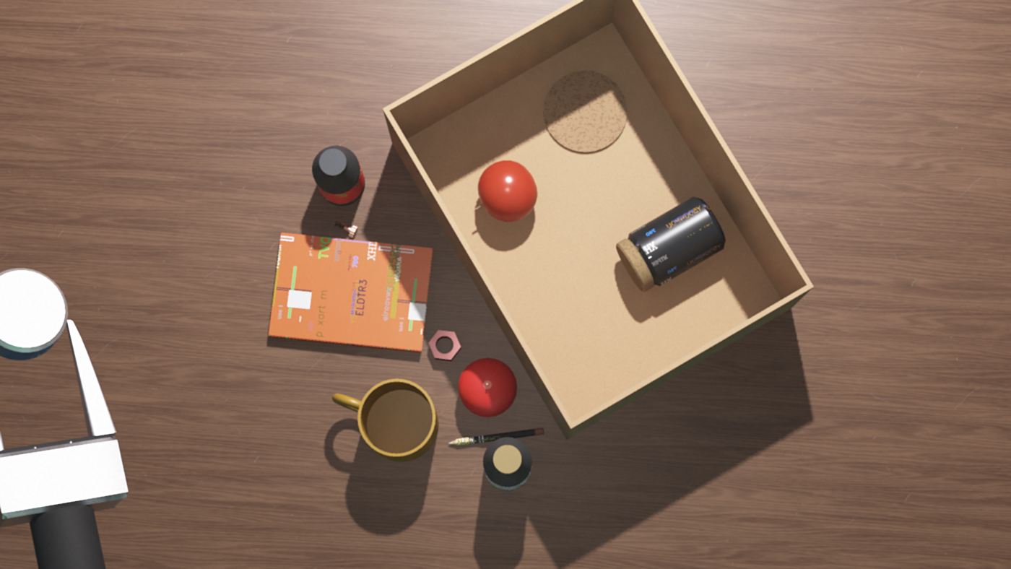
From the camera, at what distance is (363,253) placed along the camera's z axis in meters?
2.256

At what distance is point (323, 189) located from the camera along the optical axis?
2.205m

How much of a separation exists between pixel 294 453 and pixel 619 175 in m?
0.492

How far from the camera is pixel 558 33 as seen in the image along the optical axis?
2219 mm

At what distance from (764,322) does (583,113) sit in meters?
0.323

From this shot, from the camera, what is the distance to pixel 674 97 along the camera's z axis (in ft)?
7.243

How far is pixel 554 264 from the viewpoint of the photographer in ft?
7.439

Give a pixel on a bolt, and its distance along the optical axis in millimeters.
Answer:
(346, 228), 2267 millimeters

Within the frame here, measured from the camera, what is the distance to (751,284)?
226.3 centimetres

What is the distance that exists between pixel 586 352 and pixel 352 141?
0.368 metres

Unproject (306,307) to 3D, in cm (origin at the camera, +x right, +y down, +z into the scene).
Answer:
(-22.7, 2.7, 224.7)

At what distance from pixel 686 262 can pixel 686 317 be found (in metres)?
0.077

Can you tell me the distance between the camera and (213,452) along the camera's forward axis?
2.240 m

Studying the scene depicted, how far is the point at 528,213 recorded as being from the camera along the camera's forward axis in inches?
88.18

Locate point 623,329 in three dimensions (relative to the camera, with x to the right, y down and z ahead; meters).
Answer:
(0.135, 0.052, 2.256)

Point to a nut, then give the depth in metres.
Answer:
(437, 338), 2.241 metres
